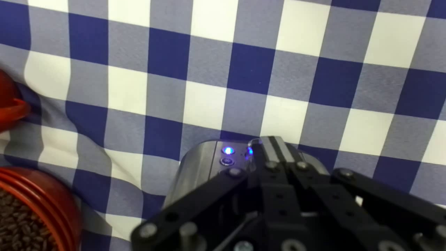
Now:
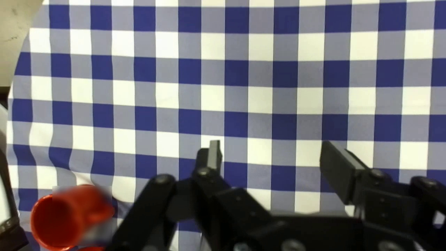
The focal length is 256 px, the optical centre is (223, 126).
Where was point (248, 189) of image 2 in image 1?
[267, 97]
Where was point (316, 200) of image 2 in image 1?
[382, 128]
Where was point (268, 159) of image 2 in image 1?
[312, 44]
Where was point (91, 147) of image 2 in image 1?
out of view
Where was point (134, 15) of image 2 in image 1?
out of view
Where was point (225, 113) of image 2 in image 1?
out of view
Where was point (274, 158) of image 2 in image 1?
[324, 43]
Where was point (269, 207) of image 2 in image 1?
[297, 133]
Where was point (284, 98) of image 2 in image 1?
out of view
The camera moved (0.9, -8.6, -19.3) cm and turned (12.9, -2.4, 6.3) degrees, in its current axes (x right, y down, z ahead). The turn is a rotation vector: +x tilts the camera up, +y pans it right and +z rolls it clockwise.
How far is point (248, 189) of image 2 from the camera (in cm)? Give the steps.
In image 1: (267, 97)
Lens distortion: small
Without the rotation = (267, 97) rotated by (-12.9, 2.4, -6.3) degrees = (278, 149)
Parallax in y = 149 - 189 = -40 px
Pixels from centre = 149 - 126 = 23 px
Depth = (focal length * move down - pixels from centre * move ahead) / parallax = (256 * (-8.6) - 23 * (-19.3)) / (-40) = (-2201.6 - (-443.9)) / (-40) = -1757.7 / (-40) = 43.9 cm
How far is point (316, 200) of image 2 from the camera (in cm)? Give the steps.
In image 1: (382, 128)
Lens distortion: small
Without the rotation = (382, 128) rotated by (-12.9, 2.4, -6.3) degrees = (403, 168)
Parallax in x = 403 - 316 = 87 px
Pixels from centre = 403 - 223 = 180 px
Depth = (focal length * move right - pixels from centre * move ahead) / parallax = (256 * 0.9 - 180 * (-19.3)) / 87 = (230.4 - (-3474)) / 87 = 3704.4 / 87 = 42.6 cm
